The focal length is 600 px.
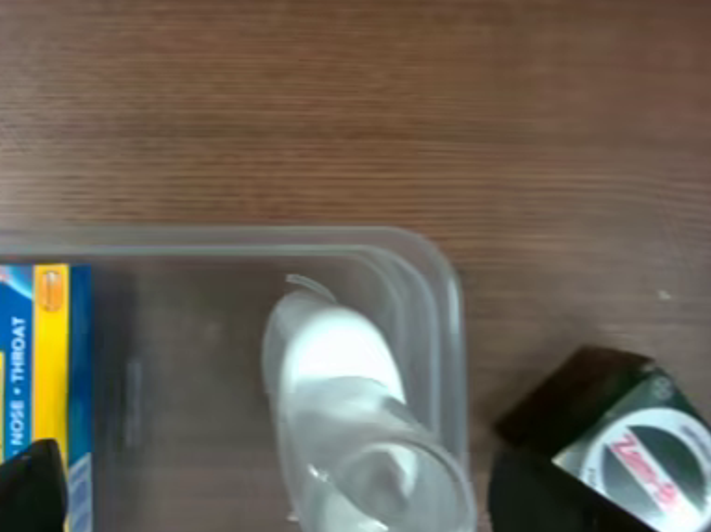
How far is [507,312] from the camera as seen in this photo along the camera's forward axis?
0.262 m

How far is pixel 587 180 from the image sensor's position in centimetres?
26.5

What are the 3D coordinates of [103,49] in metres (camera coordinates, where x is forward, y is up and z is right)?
(0.238, 0.090, -0.105)

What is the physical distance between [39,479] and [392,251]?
189mm

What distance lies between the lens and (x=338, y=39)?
9.87 inches

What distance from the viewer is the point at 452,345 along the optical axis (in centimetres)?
25.9

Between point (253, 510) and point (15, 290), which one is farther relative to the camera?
point (253, 510)

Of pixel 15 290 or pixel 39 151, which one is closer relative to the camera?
pixel 15 290

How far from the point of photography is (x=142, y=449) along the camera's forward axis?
242 mm

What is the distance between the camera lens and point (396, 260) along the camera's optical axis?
0.839 ft

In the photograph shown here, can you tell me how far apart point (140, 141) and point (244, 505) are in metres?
0.157

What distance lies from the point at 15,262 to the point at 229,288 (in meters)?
0.089

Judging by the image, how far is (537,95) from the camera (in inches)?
10.31

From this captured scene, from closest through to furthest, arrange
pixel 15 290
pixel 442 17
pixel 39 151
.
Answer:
pixel 15 290
pixel 39 151
pixel 442 17

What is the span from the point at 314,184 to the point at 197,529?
152 mm

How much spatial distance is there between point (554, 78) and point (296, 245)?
131 mm

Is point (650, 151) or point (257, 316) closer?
point (257, 316)

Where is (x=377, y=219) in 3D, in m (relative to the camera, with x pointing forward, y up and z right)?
(0.254, 0.019, 0.009)

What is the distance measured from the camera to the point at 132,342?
240 millimetres

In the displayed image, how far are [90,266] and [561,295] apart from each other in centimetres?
19.7

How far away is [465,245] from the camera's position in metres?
0.259

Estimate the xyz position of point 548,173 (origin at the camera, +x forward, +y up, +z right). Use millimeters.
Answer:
(263, 39, 81)

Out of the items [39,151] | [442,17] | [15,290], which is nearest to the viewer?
[15,290]
